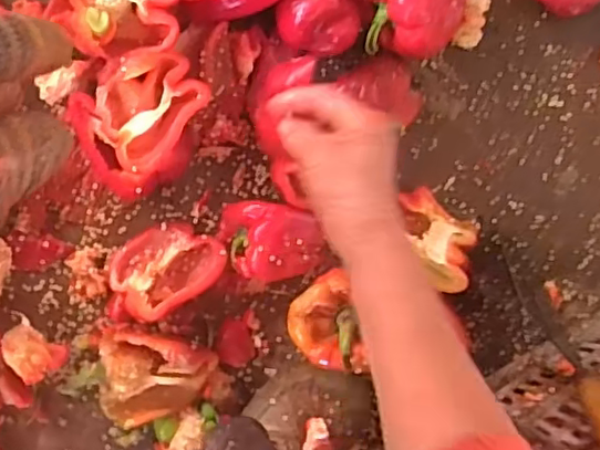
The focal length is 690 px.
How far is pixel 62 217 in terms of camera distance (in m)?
0.620

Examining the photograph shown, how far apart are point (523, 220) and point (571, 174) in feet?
0.247

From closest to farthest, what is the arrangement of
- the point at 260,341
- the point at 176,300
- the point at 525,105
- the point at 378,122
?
the point at 378,122, the point at 176,300, the point at 260,341, the point at 525,105

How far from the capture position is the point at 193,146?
637mm

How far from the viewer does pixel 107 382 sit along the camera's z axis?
1.916 ft

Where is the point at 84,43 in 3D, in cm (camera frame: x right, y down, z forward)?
(-17.7, -15.0, 54.3)

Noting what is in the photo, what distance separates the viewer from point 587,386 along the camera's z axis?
581mm

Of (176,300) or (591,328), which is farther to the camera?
(591,328)

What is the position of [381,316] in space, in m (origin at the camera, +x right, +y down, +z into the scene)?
(0.048, 0.055, 0.425)

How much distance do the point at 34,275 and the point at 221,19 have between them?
0.292 m

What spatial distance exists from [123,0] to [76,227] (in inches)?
8.43

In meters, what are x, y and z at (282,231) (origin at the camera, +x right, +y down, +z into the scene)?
(-0.016, 0.006, 0.626)

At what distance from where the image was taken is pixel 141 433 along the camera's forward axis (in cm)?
65.6

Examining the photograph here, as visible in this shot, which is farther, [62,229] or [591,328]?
[591,328]

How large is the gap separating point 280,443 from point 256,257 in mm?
168

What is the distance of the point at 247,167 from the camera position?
667 mm

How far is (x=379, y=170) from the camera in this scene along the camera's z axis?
0.452 m

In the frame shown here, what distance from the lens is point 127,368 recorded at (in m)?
0.589

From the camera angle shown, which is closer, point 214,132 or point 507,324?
point 214,132

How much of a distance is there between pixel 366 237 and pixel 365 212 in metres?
0.015

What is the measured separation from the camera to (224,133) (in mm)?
637

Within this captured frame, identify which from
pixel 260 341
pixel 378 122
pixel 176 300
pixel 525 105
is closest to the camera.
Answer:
pixel 378 122

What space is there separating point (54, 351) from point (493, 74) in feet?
1.683
